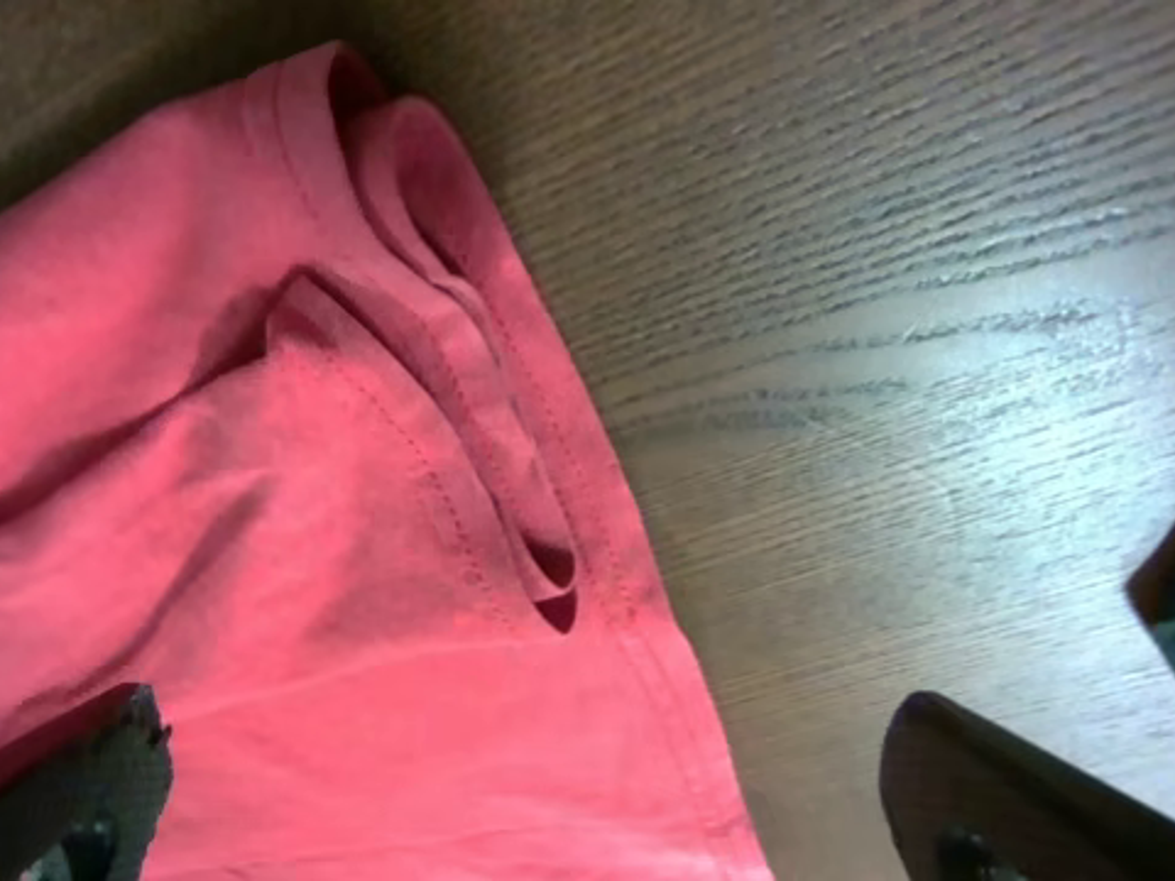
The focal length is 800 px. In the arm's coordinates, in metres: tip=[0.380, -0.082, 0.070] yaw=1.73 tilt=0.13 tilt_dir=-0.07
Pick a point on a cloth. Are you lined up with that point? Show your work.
Cloth: at (184, 451)
Spot straight below the gripper: (536, 421)
Error right in the picture ≈ -0.069 m
Error up in the picture ≈ -0.005 m
Picture right, in the arm's axes = (cos(yaw), sin(yaw)) = (cos(1.73), sin(1.73)) = (-0.159, 0.987)
Picture up, in the arm's axes = (-sin(yaw), cos(yaw)) = (-0.987, -0.159)
Move = error right × picture right + error up × picture up = -0.069 × (-0.159, 0.987) + (-0.005) × (-0.987, -0.159) = (0.016, -0.067) m
Goal = tip + move = (0.380, -0.082) + (0.016, -0.067) = (0.396, -0.149) m
Length of the move = √(0.016² + (-0.067)²) = 0.069 m
Lined up (within 0.02 m)? 0.069 ≥ 0.02, so no
